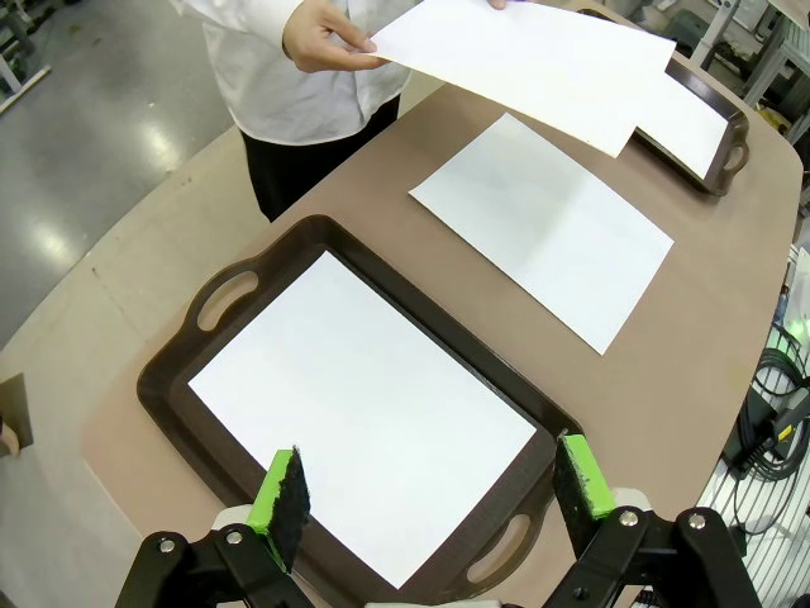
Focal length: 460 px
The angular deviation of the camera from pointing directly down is 21 deg.
